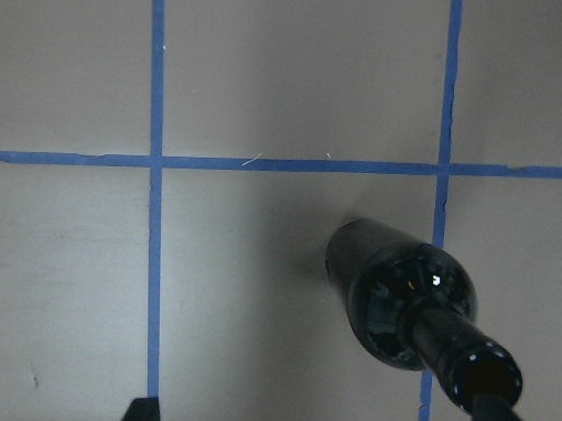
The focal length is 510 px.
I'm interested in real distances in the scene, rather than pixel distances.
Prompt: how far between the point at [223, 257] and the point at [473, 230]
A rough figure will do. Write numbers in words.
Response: Two hundred fifteen millimetres.

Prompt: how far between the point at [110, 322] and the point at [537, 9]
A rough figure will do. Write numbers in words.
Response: Four hundred forty-two millimetres.

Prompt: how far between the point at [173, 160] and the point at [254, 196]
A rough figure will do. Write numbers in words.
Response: Seventy-three millimetres.

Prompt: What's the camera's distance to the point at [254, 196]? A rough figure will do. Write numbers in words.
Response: Four hundred thirty millimetres.

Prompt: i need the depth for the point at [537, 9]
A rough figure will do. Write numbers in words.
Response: Four hundred twenty millimetres.

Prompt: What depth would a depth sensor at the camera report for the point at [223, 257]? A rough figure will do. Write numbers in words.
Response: Four hundred thirty-four millimetres.

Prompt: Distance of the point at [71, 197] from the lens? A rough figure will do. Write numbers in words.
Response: Four hundred twenty-six millimetres.

